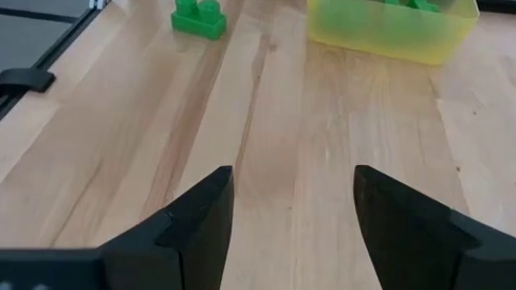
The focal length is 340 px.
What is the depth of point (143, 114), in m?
0.328
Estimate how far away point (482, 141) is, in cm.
31.6
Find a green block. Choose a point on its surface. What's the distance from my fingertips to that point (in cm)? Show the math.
Where the fingertips would meet: pixel (292, 179), depth ≈ 10.9 cm
Green block: pixel (198, 18), depth ≈ 41.4 cm
Forward = object depth - fingertip depth = 41.4 - 10.9 = 30.5 cm
Right of the fingertips ≈ -8.4 cm
Down from the fingertips ≈ -14.2 cm
Distance = √(forward² + right² + down²) = √(30.5² + (-8.4)² + (-14.2)²) = 34.7 cm
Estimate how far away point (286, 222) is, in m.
0.255
